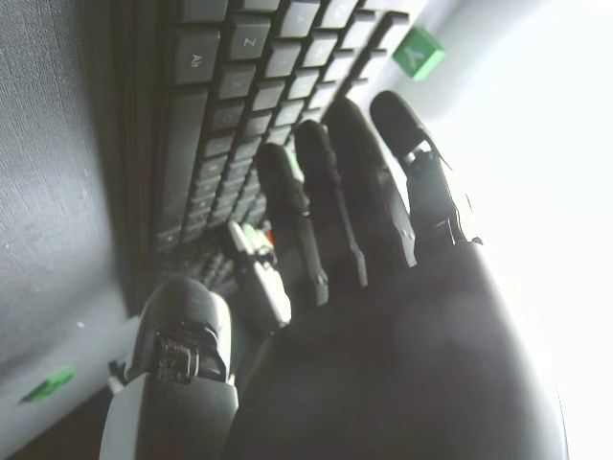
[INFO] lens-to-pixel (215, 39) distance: 0.108m.
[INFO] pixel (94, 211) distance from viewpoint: 0.171m.
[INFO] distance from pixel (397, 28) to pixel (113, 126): 0.149m.
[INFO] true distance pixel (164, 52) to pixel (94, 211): 0.110m.
